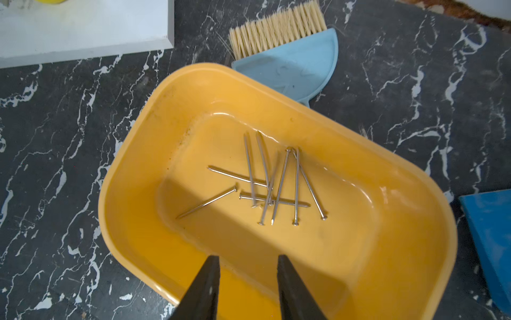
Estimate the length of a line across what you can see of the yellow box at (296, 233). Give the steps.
Actual size ~ 24.7 cm
Opposite edges: (122, 145), (437, 305)
Apparent size = sqrt((437 - 122)**2 + (305 - 145)**2) = 353 px
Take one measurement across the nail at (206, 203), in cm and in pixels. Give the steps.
Actual size ~ 7.3 cm
Opposite edges: (178, 219), (237, 187)
Apparent size = sqrt((237 - 178)**2 + (219 - 187)**2) = 67 px
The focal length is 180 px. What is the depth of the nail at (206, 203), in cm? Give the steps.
Depth = focal length * actual size / apparent size = 180 * 7.3 / 67 = 19.6 cm
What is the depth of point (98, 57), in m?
0.242
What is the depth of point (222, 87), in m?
0.170
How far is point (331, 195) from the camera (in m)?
0.188
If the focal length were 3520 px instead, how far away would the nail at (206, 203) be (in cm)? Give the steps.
Depth = focal length * actual size / apparent size = 3520 * 7.3 / 67 = 383.5 cm
